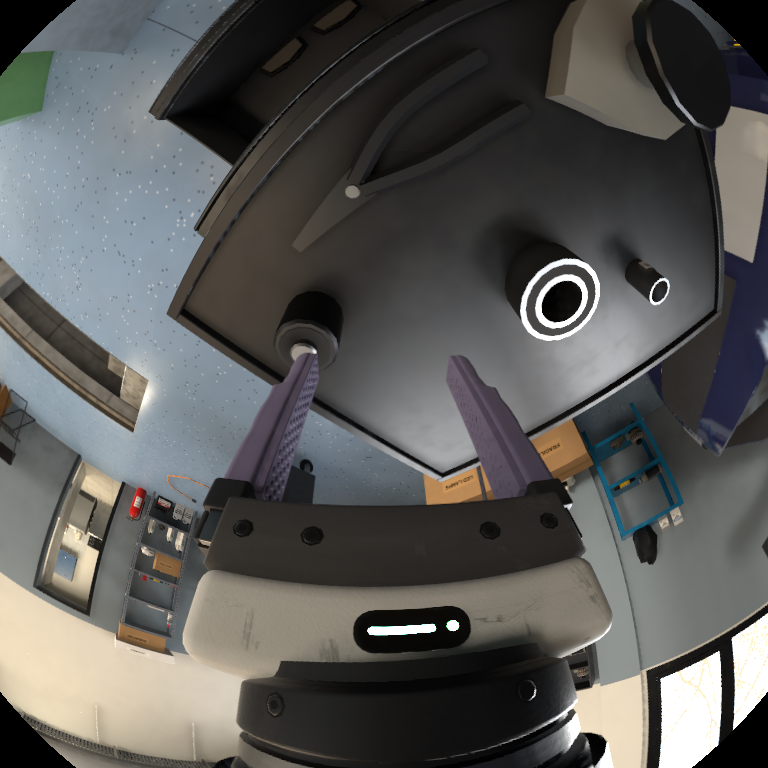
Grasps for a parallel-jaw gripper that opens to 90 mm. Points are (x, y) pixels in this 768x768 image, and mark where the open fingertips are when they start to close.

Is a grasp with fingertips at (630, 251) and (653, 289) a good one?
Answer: Yes

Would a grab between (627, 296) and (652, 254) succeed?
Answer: Yes

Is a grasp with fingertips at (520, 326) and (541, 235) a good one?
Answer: Yes

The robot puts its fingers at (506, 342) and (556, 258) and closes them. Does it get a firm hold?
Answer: No

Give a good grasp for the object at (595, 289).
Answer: [[510, 322], [583, 248]]

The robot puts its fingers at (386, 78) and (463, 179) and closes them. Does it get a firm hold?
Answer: Yes

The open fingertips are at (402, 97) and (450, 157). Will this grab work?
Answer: No

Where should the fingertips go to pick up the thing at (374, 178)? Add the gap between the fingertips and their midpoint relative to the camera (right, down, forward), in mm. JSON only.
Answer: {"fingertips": [[352, 118], [431, 193]], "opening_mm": 71, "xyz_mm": [6, -142, 146]}

